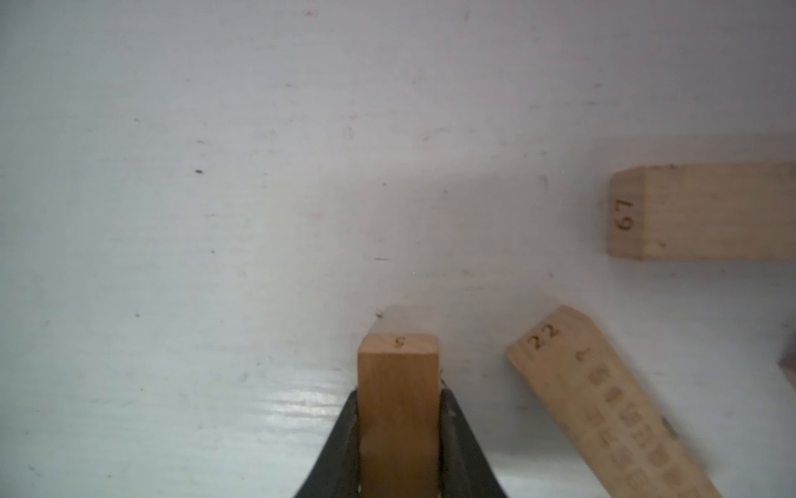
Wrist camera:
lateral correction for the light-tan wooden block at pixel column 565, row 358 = right 4.8cm
